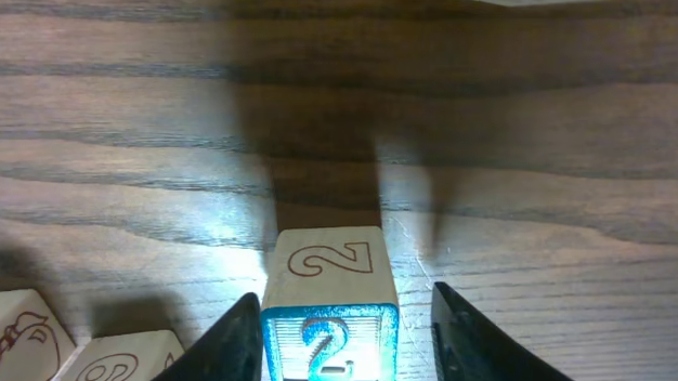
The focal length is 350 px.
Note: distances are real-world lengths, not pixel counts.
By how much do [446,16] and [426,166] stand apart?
35mm

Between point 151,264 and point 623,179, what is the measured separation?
0.443 ft

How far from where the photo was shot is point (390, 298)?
0.078m

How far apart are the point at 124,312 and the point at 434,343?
9.7 cm

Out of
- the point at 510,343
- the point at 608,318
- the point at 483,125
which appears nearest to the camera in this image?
the point at 510,343

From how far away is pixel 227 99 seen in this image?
8.3 cm

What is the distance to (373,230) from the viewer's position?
0.098m

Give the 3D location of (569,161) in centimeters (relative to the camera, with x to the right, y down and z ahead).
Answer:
(6.0, -0.7, 9.1)

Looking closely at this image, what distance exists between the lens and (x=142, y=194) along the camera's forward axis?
9.4 cm

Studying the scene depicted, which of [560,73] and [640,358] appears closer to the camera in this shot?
[560,73]

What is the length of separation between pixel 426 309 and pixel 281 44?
0.292 ft

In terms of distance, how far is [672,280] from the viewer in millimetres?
109

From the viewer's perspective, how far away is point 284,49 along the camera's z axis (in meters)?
0.079

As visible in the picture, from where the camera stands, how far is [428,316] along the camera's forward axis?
0.115 m

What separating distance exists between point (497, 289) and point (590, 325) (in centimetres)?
3.8

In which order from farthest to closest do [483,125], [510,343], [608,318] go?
[608,318] → [483,125] → [510,343]

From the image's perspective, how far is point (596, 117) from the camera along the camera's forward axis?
0.283 feet

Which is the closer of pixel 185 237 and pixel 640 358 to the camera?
pixel 185 237

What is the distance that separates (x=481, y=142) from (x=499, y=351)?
0.050 m

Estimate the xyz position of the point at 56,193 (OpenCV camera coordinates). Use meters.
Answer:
(-0.076, 0.001, 0.093)

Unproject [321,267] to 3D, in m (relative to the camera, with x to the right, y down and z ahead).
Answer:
(-0.004, 0.019, 0.087)

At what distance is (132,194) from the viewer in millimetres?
94

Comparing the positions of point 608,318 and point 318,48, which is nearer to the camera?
point 318,48
